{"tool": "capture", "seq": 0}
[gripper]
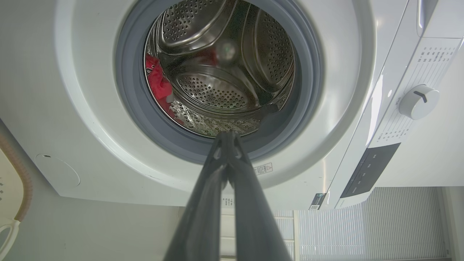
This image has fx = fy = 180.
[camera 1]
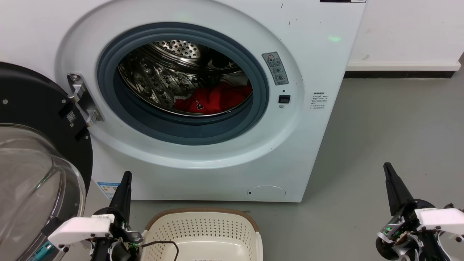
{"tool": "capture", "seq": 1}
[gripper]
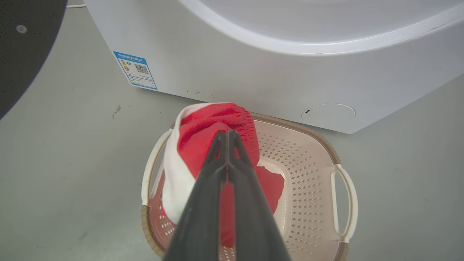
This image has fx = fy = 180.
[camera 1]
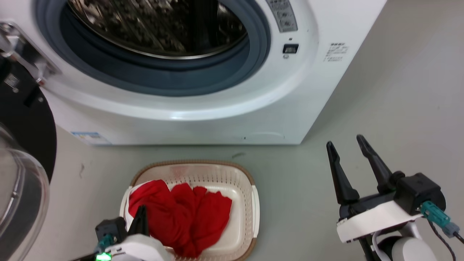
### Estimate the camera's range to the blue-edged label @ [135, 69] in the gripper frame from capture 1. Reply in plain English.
40.0 cm, roughly.

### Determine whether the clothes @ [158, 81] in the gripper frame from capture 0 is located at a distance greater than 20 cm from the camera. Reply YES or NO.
YES

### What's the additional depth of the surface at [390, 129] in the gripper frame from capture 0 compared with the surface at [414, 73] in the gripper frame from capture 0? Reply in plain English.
Just about 5.7 cm.

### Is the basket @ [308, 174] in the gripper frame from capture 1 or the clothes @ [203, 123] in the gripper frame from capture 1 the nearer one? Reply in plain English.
That would be the clothes.

